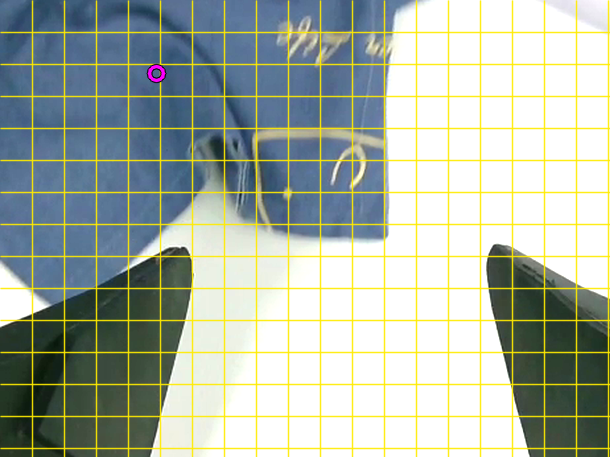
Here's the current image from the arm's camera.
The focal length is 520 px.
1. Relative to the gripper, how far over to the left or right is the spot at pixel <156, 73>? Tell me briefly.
Maybe 136 millimeters left.
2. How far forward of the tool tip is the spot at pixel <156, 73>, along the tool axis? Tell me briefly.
Roughly 231 millimeters ahead of the tips.
